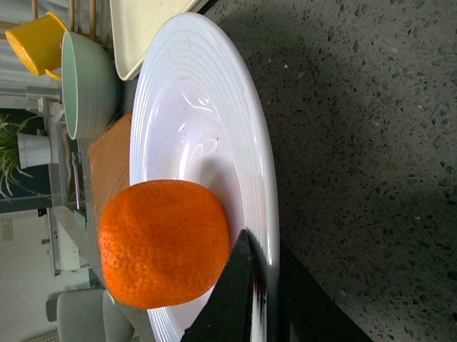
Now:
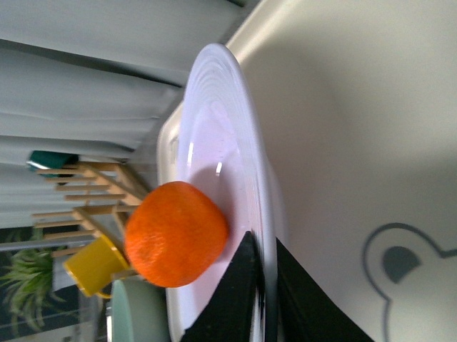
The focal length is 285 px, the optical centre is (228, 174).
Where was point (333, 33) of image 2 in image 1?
out of view
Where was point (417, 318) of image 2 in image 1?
out of view
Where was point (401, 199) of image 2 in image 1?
out of view
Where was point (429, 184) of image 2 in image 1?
out of view
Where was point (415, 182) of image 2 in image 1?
out of view
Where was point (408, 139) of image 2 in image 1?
out of view
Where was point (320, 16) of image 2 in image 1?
out of view
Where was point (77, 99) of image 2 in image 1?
out of view
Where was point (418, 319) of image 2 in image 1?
out of view
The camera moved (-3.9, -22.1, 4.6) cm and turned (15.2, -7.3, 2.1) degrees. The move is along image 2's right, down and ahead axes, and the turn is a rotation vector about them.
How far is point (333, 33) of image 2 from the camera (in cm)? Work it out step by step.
Same point in image 1: out of view, so can't triangulate
Depth ~ 13.8 cm
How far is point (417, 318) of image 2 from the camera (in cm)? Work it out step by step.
Same point in image 1: out of view, so can't triangulate
Depth ~ 10.2 cm
